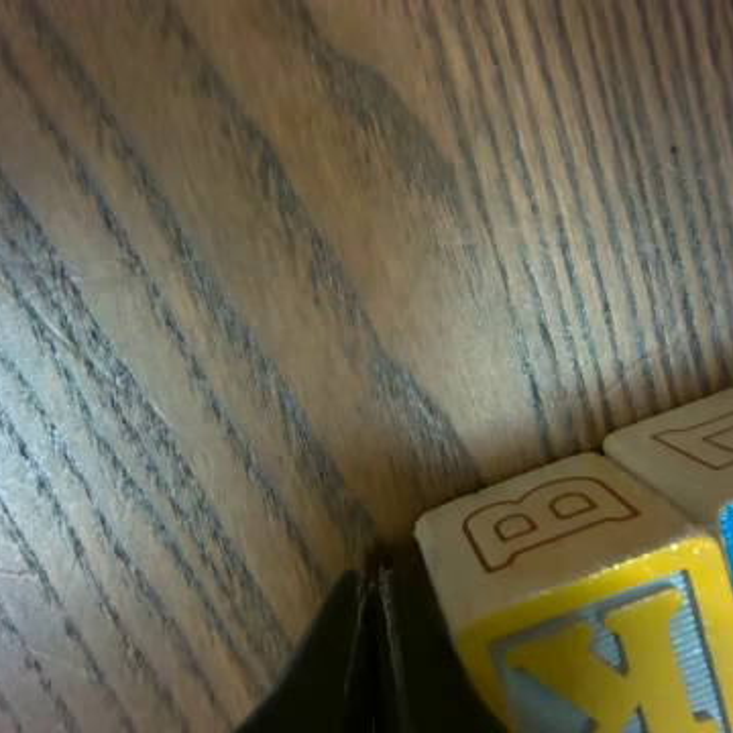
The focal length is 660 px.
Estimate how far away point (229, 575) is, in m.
0.099
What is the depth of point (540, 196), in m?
0.093
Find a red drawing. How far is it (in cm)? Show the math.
Position in the image: (569, 505)
Edges: (473, 545), (612, 491)
Span in the image = √((612 − 473)² + (545 − 491)²) = 149 px
True span ≈ 1.9 cm
Distance = focal length × true span / span in the image = 660 × 1.9 / 149 = 8.4 cm
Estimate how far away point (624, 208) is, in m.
0.094
